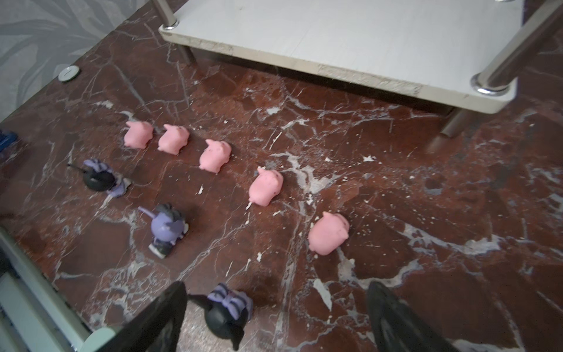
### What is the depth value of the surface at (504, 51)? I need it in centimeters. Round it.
About 18cm

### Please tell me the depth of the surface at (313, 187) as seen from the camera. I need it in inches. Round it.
About 10in

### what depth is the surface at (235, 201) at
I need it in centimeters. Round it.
About 26cm

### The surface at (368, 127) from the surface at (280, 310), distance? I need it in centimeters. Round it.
About 24cm

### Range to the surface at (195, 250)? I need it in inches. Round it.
About 9in

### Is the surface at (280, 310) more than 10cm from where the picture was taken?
Yes

